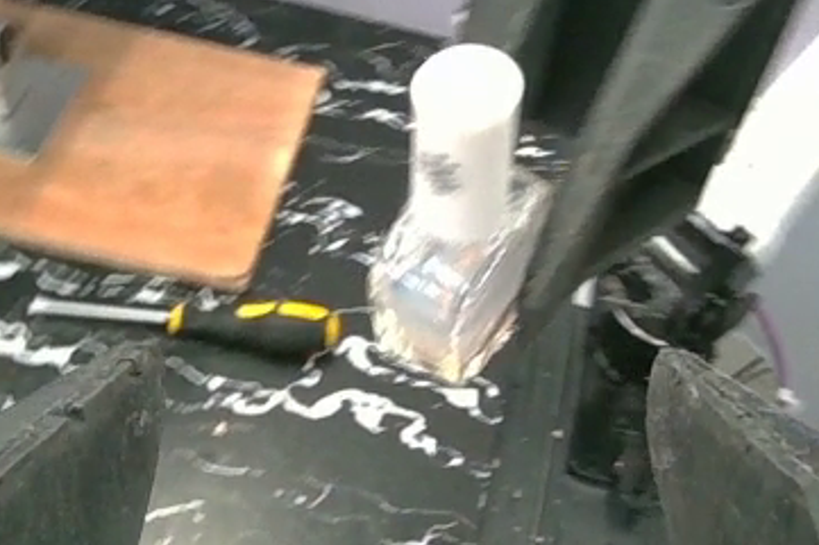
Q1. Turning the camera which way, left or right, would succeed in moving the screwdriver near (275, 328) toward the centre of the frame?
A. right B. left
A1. B

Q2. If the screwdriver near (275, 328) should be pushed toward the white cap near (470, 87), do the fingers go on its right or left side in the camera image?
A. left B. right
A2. A

